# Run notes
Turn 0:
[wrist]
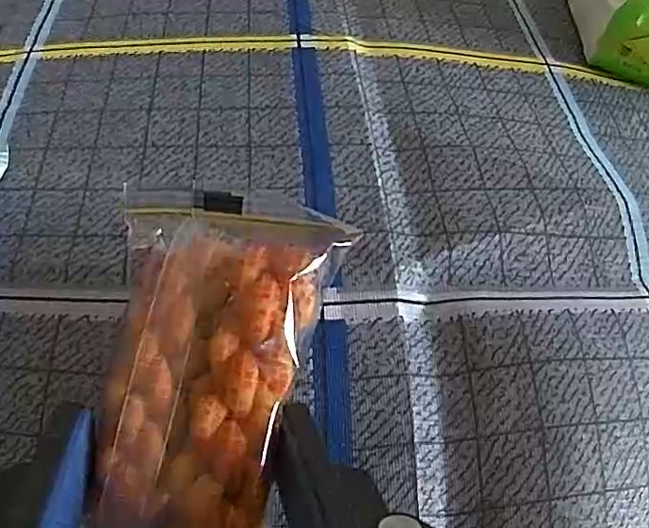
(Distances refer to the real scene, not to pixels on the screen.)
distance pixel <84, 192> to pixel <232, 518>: 10.7 cm.
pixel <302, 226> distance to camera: 12.8 cm.
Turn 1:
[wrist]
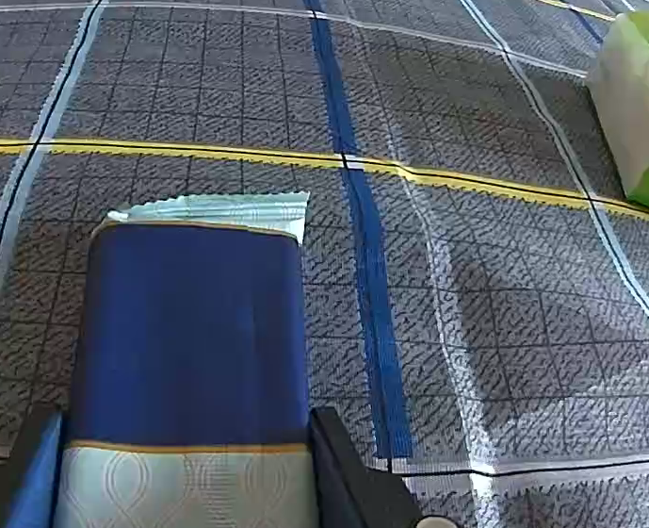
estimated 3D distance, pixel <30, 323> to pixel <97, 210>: 4.3 cm.
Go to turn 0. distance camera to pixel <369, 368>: 13.9 cm.
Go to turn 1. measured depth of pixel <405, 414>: 13.6 cm.
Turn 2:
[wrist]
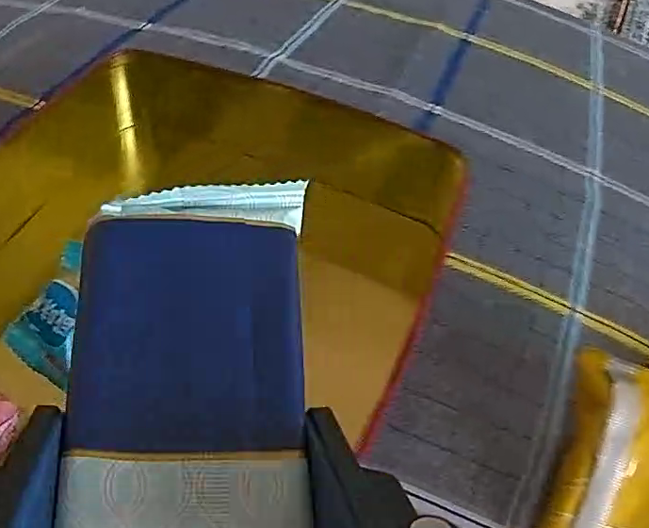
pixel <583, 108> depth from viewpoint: 36.0 cm.
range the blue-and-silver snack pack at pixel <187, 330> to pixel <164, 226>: 2.9 cm.
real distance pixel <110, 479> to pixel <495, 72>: 36.0 cm.
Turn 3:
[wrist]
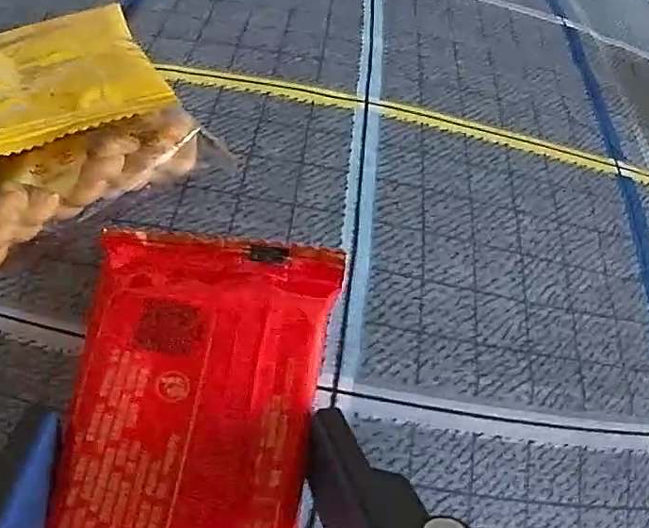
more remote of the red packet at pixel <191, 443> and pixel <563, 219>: Pixel <563, 219>.
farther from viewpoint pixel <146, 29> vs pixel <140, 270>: Pixel <146, 29>.
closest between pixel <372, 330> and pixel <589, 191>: Pixel <372, 330>.
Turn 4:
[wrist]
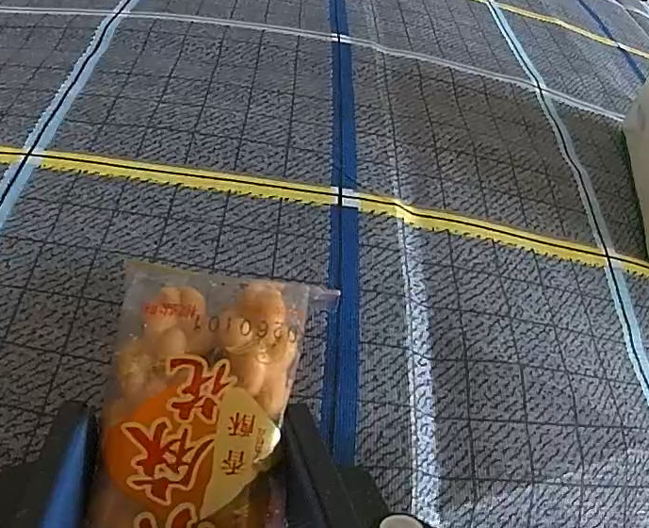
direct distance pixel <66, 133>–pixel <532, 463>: 17.8 cm.
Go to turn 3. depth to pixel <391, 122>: 19.7 cm.
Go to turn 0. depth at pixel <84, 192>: 15.8 cm.
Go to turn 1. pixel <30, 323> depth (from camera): 13.1 cm.
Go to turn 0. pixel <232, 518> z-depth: 9.3 cm.
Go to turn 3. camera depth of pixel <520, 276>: 16.7 cm.
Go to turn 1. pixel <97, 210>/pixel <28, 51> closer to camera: Pixel <97, 210>.
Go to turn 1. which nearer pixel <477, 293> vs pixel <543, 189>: Pixel <477, 293>.
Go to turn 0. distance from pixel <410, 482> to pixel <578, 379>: 5.4 cm.
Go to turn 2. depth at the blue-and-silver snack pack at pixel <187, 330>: 11.9 cm.
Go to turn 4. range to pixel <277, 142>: 19.7 cm.
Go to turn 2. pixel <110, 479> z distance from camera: 9.8 cm.
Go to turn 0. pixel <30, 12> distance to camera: 20.7 cm.
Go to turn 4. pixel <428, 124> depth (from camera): 22.5 cm.
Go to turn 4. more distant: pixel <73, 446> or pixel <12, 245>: Pixel <12, 245>.
